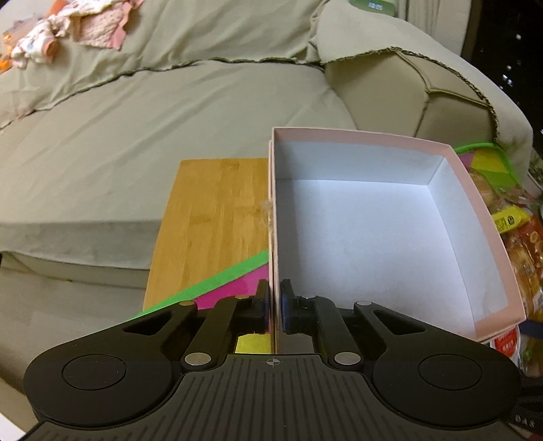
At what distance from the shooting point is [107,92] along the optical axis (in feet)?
1.629

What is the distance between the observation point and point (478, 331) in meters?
0.142

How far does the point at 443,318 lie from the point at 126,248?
1.370ft

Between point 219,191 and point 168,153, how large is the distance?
19.3 centimetres

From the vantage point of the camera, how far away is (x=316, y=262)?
18.2 centimetres

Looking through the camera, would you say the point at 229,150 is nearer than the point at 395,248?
No

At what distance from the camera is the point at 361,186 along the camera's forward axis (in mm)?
229

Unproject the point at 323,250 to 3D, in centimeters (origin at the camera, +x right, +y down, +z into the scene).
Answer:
(3.7, 2.4, 18.9)

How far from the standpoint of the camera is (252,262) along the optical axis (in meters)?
0.178

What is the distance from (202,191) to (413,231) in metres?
0.192

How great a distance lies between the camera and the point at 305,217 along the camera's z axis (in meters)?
0.206

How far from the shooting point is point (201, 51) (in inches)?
20.92

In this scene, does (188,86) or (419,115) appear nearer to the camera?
(419,115)

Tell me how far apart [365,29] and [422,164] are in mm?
247

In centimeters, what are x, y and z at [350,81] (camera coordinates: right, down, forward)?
(13.2, -23.7, 38.1)

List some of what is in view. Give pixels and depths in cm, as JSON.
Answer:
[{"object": "wooden board", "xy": [210, 224], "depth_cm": 20.2}, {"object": "empty pink box", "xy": [475, 216], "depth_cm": 16.9}, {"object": "grey-green sofa", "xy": [135, 135], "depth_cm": 38.7}]

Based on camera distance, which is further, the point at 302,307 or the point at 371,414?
the point at 302,307

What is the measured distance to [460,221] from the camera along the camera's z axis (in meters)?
0.186
